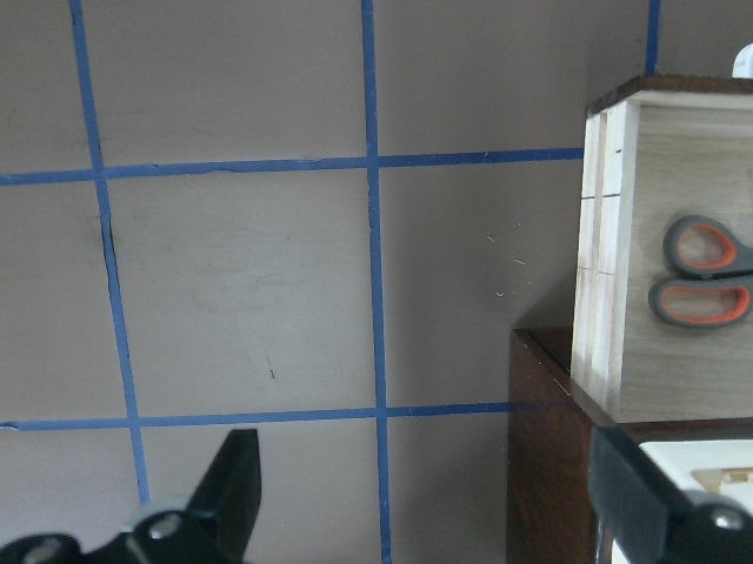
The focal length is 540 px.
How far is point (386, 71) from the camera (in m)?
0.473
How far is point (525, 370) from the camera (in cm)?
47.2
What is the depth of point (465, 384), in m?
0.518
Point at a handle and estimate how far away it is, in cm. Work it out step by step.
Position in the image: (694, 304)
Edge pixels: (700, 280), (702, 328)
Size in pixels = √((702 − 700)² + (328 − 280)²) = 48 px
Real size ≈ 3.6 cm
Distance = focal length × real size ÷ size in pixels = 540 × 3.6 ÷ 48 = 40.5 cm
